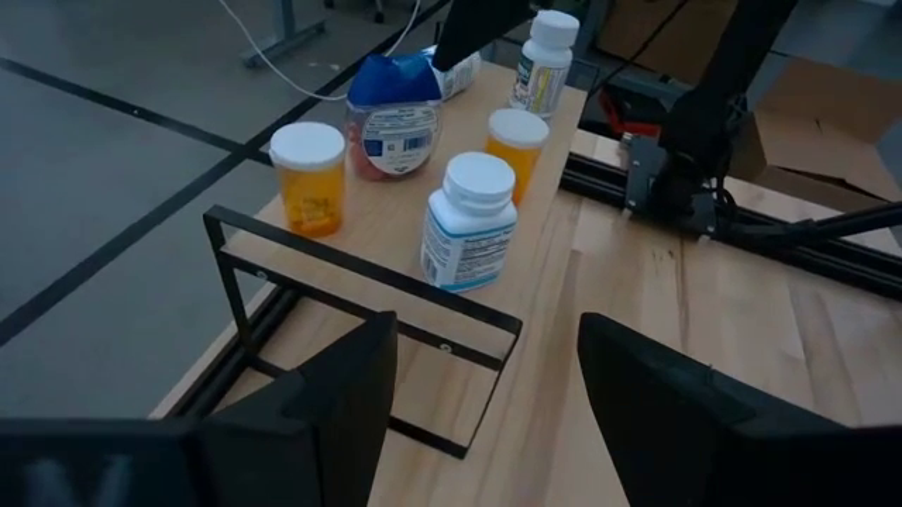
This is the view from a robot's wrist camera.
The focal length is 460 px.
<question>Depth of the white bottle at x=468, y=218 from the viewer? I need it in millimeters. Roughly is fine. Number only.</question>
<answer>257</answer>
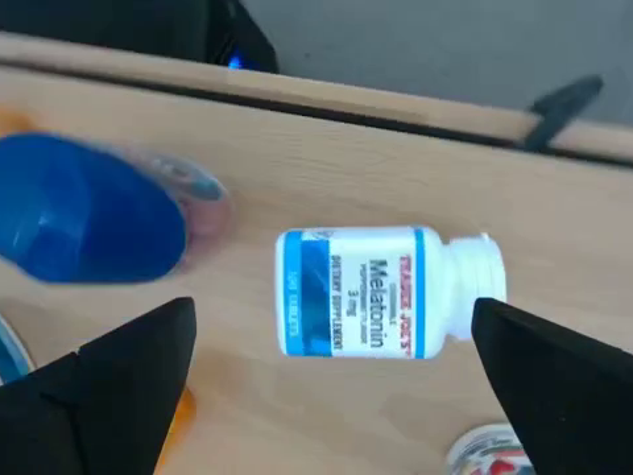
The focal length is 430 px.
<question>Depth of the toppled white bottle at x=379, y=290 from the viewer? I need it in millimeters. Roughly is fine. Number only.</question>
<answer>157</answer>
